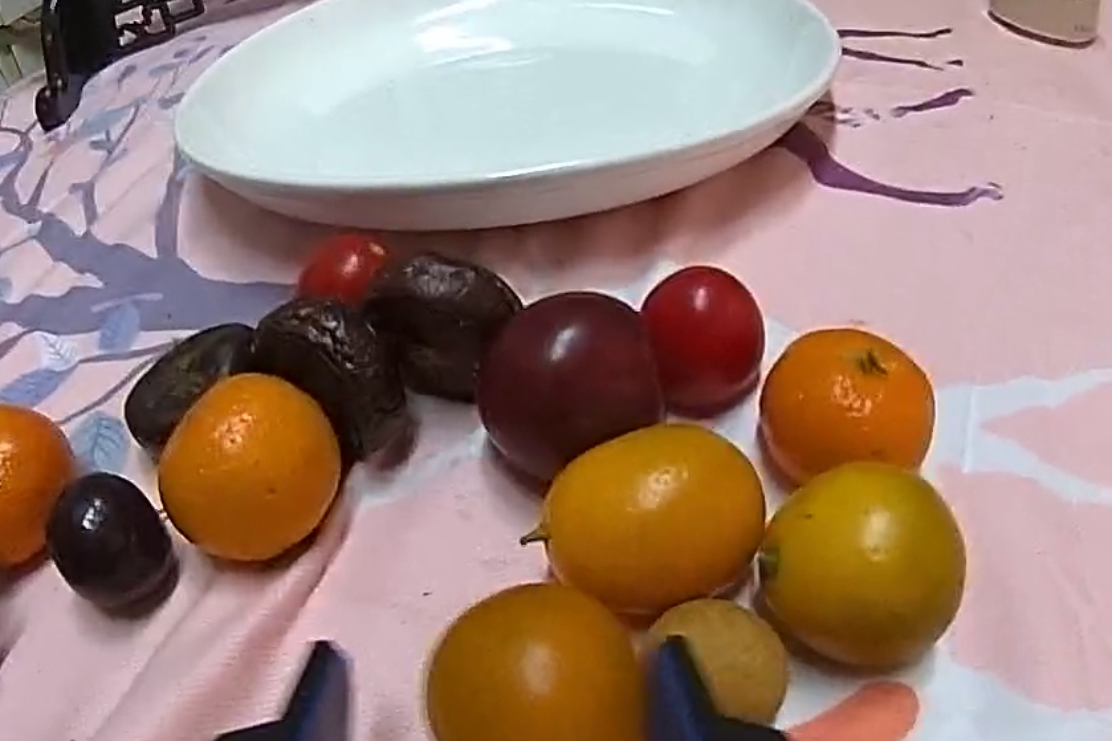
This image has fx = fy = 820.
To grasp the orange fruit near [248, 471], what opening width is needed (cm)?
About 3.7 centimetres.
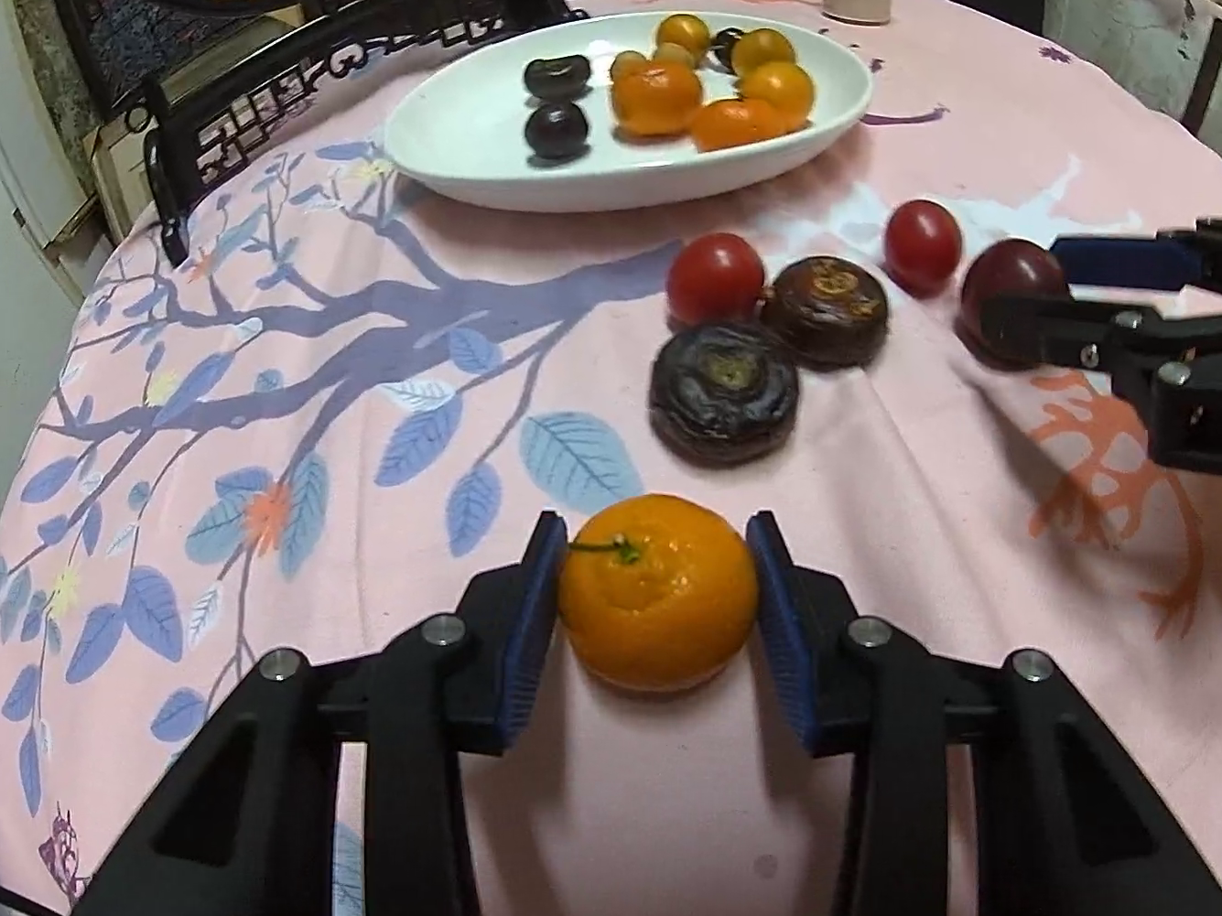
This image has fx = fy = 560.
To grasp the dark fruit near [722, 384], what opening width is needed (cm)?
About 3.9 centimetres.
